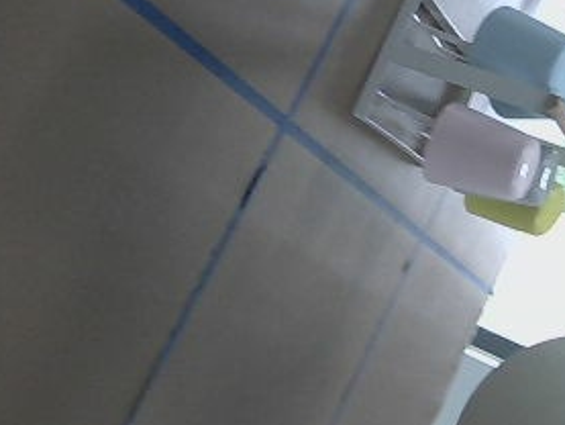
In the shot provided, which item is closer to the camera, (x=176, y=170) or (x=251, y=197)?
(x=176, y=170)

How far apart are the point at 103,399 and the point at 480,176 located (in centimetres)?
34.3

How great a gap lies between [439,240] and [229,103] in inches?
21.37

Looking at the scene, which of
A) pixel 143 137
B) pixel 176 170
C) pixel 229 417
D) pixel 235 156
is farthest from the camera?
pixel 229 417

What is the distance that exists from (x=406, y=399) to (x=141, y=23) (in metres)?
0.826

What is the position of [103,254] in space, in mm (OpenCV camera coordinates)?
(-112, 25, 624)

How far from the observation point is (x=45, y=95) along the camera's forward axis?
531mm

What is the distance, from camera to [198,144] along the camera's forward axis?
2.175 ft

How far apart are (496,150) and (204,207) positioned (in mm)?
249

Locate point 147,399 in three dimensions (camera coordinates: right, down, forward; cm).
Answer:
(-9.8, 13.7, 73.6)

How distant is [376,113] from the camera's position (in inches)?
34.24

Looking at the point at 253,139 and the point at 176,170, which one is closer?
the point at 176,170

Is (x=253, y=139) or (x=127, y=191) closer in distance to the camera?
(x=127, y=191)

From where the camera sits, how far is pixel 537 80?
77.8cm

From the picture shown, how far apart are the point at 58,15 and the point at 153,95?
0.336 feet

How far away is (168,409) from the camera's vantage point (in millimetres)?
767

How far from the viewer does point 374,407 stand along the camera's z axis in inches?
46.23

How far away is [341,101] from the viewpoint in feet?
2.654

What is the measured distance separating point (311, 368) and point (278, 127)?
32.2 centimetres

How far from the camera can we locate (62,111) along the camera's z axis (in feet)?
1.790

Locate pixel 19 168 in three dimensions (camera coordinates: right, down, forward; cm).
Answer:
(-14.1, -2.5, 53.5)

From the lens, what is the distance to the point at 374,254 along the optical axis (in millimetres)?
998

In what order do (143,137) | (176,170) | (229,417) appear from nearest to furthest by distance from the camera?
(143,137)
(176,170)
(229,417)
